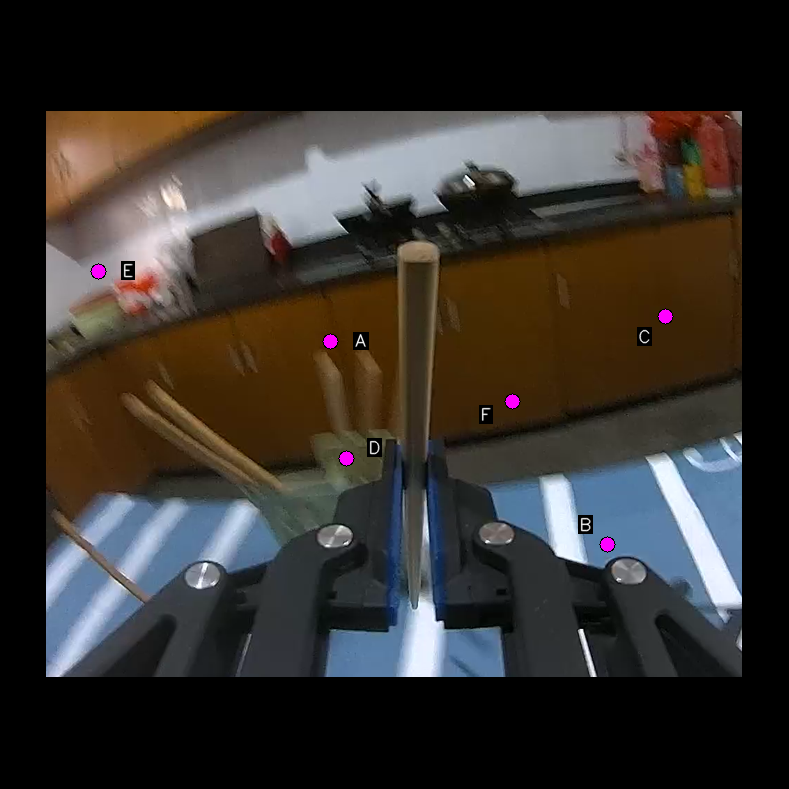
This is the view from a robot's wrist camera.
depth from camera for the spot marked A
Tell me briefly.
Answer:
Roughly 151 cm.
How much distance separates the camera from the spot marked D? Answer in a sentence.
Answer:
I'd say 38 cm.
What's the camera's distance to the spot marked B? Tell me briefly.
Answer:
37 cm from the camera.
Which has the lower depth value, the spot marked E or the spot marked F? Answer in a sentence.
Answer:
That's the spot marked F.
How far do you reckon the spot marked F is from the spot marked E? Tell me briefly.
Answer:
About 244 cm, straight-line.
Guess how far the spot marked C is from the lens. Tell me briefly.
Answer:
Somewhere near 135 cm.
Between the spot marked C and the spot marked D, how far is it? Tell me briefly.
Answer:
Close to 147 cm.
